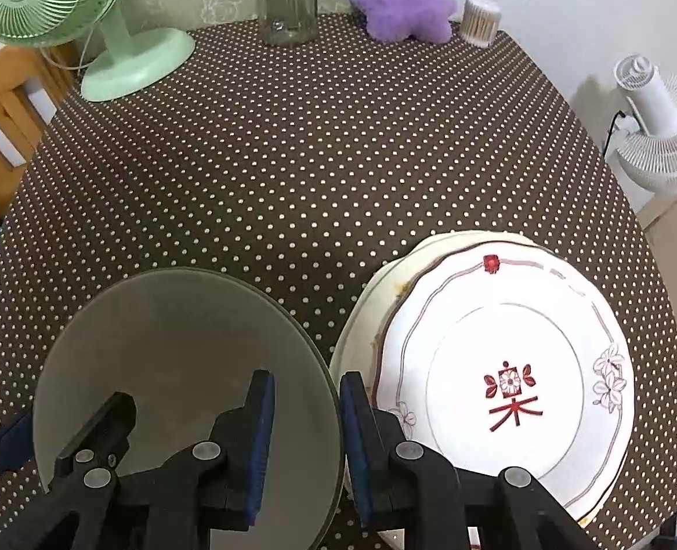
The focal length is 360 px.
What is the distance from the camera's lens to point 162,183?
27.3cm

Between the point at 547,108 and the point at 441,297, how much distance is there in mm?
344

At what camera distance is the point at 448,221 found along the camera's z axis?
0.264 metres

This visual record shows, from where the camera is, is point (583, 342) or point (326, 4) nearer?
point (583, 342)

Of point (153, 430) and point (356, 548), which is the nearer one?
point (153, 430)

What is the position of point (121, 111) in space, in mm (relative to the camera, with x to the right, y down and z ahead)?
(-243, -192, 324)

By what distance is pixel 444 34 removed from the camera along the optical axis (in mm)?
380

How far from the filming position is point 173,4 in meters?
0.373

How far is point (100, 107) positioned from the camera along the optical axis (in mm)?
331

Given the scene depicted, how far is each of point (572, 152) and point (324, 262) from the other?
0.313 meters

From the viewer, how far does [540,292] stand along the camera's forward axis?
0.648 feet

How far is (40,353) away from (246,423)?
0.236 meters

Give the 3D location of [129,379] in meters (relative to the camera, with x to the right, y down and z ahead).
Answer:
(-0.089, 0.044, 0.130)

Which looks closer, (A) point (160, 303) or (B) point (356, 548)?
(A) point (160, 303)

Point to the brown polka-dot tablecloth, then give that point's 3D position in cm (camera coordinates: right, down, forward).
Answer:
(308, 156), at (-2.4, -10.0, 28.8)

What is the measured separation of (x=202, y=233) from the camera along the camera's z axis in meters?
0.250

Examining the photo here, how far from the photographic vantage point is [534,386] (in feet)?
0.608
